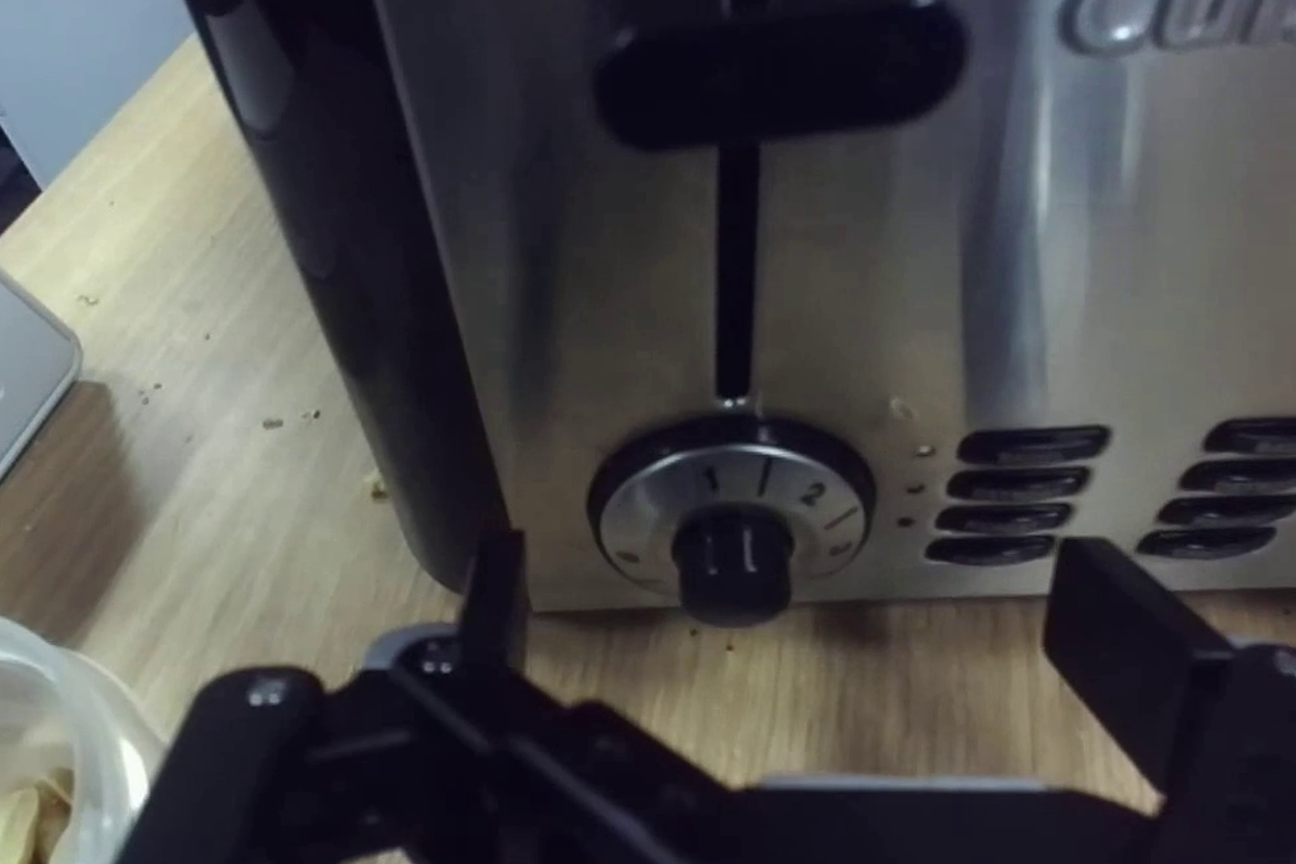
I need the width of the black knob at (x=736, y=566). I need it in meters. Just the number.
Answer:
0.019
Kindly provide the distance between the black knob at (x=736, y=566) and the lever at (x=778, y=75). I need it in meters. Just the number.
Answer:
0.081
